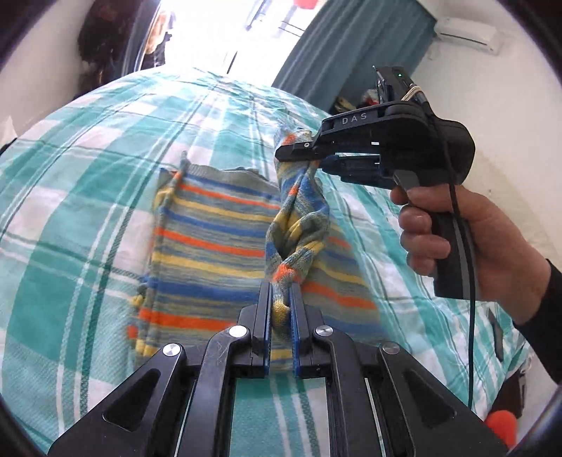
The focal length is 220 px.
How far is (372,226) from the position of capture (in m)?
0.384

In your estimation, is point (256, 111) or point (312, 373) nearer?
point (312, 373)

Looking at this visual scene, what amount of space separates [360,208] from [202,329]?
0.372 meters

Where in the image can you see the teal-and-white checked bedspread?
(88, 168)

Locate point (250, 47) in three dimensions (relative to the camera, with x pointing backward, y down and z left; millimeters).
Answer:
(-1829, -2171, 324)

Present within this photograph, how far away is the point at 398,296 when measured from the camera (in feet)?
0.918

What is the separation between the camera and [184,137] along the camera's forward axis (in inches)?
12.35

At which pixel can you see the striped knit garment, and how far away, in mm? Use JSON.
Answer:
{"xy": [211, 246], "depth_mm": 194}

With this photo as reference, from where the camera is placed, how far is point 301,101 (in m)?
1.075

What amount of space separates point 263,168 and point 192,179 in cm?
13.0

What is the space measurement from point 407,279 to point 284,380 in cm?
28.8

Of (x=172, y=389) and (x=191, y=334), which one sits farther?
(x=191, y=334)

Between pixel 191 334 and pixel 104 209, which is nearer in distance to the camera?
pixel 191 334

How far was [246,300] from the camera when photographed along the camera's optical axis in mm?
167

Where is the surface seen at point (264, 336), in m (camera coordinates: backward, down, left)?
(-0.078, 0.040, 0.005)

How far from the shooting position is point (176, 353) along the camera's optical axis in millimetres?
61

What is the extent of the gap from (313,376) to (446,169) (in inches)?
6.68

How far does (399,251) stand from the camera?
366 mm

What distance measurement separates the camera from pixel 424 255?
147mm
